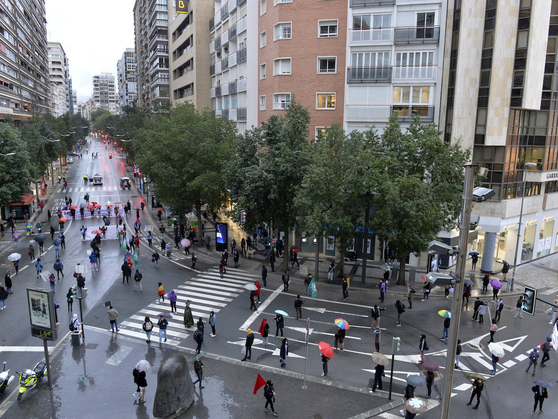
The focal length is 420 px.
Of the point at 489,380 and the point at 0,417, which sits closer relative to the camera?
the point at 0,417

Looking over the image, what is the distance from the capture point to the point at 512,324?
80.8 feet

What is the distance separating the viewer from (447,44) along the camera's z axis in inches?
1305

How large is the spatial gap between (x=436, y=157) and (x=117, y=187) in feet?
199

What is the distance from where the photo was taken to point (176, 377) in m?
15.0

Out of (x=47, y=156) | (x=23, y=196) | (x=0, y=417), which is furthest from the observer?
(x=47, y=156)

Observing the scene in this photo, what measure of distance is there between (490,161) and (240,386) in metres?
27.0

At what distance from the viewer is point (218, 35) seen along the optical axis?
189 ft

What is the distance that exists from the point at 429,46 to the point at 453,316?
90.1ft

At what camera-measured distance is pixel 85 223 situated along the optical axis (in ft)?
156

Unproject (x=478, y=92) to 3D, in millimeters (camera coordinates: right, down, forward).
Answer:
(15481, -9079, 32945)

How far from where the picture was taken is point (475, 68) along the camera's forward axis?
32.6 metres

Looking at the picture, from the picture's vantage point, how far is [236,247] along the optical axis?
127ft

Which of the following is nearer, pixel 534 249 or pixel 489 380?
pixel 489 380

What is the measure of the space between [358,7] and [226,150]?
15628 millimetres

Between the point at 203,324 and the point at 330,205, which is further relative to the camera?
the point at 330,205

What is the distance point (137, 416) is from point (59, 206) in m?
48.8

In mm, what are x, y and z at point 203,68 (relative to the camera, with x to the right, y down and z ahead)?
(-11680, -21603, 64360)

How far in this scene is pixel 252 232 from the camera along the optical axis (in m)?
32.7

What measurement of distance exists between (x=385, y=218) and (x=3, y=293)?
22.8 meters

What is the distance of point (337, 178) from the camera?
1059 inches

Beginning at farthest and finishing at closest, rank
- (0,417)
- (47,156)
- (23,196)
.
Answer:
(47,156) > (23,196) > (0,417)

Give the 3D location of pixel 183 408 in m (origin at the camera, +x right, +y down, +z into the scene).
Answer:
(-3.50, 7.25, 15.23)
